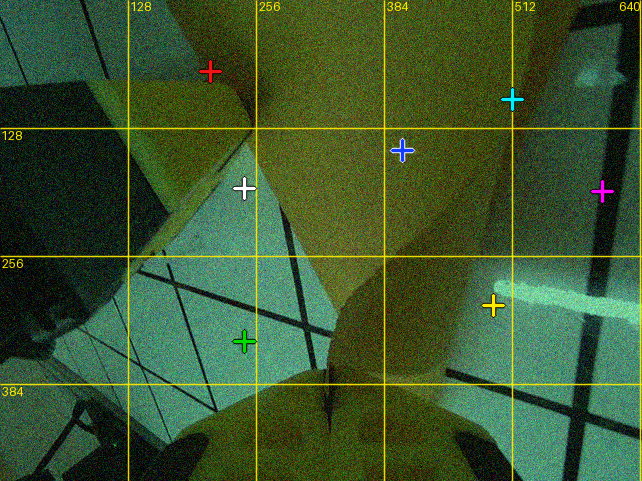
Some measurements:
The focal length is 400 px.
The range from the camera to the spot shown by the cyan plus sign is 3.5 in.
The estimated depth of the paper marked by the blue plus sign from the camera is 4.3 in.
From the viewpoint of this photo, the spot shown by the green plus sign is 8.2 in away.
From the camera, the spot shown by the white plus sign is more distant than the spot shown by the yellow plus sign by 1.8 in.
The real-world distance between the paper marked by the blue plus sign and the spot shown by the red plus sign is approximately 3.1 in.
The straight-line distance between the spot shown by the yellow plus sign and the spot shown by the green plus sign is 5.3 in.
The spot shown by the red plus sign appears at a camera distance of 5.6 in.
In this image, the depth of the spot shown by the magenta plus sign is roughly 3.4 in.
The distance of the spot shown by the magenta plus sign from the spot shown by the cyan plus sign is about 1.1 in.
